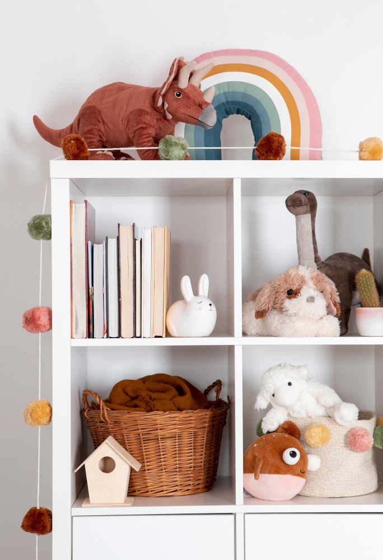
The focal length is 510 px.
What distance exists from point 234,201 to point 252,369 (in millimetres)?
512

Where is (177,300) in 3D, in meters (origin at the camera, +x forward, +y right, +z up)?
(1.41, -0.04, -0.06)

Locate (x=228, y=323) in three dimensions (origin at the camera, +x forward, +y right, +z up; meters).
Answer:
(1.36, 0.10, -0.12)

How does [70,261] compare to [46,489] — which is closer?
[70,261]

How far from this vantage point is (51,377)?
4.60 feet

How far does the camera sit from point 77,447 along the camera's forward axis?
1.18 meters

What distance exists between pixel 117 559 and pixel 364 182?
3.32 feet

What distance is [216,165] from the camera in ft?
3.65

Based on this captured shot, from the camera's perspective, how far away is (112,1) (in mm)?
1424

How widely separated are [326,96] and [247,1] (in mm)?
346

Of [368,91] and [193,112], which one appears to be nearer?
[193,112]

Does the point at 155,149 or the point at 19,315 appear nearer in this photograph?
the point at 155,149

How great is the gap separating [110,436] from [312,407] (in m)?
0.47

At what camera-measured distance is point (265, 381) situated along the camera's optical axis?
47.5 inches

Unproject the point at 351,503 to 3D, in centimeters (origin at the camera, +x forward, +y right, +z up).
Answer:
(110, 35, -49)

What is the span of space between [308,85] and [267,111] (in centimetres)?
20

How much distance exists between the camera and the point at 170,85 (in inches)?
46.3

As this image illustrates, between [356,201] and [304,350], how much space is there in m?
0.44

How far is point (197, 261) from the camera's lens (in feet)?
4.60

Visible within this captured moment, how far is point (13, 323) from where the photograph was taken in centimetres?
141

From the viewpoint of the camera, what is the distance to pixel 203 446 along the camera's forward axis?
3.83 ft
